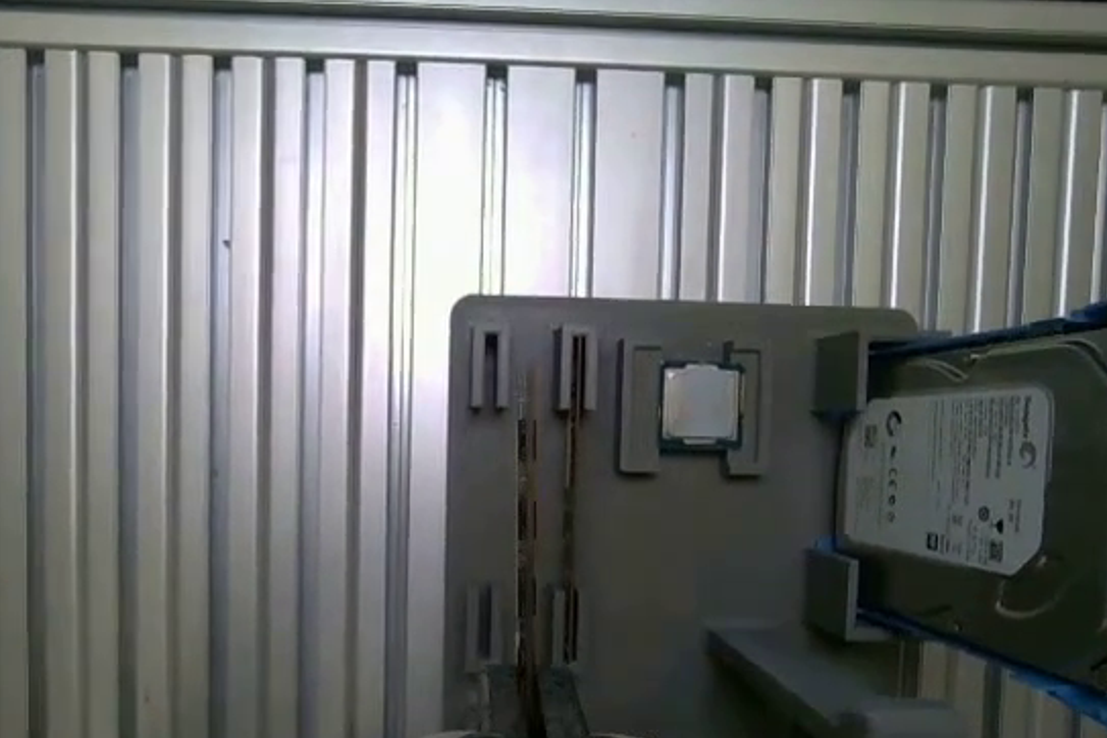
Could you tell me the width of the square silver processor chip at <702, 392>, in inches? Answer in a sentence.
I'd say 1.3 in.
Need depth of the square silver processor chip at <702, 392> from the camera. Give it in inches. Answer in a sentence.
The camera is 13.2 in from the square silver processor chip at <702, 392>.
So how far is the square silver processor chip at <702, 392> from the labelled hard drive at <979, 457>, in inches? Tell me briefly.
Straight line: 4.2 in.
